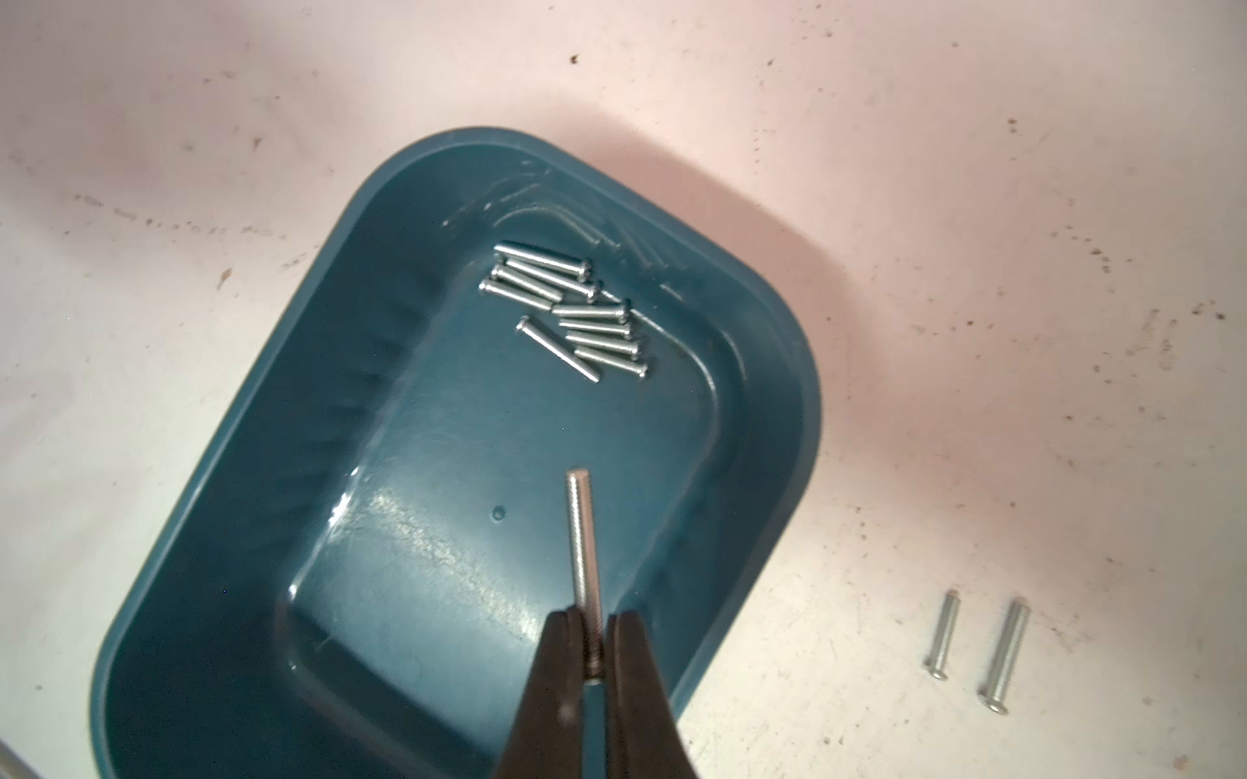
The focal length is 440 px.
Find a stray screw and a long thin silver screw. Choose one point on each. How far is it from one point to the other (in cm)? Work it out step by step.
Stray screw: pixel (487, 285), depth ~ 19.8 cm
Long thin silver screw: pixel (994, 688), depth ~ 18.4 cm
Offset across the image ~ 27.1 cm
Depth offset = 19.8 - 18.4 = 1.4 cm
Straight-line distance = sqrt(offset across the image**2 + depth offset**2) = sqrt(27.1**2 + 1.4**2) = 27.1 cm
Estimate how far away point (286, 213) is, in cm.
20.6
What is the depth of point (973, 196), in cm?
19.5
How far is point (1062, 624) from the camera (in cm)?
18.7
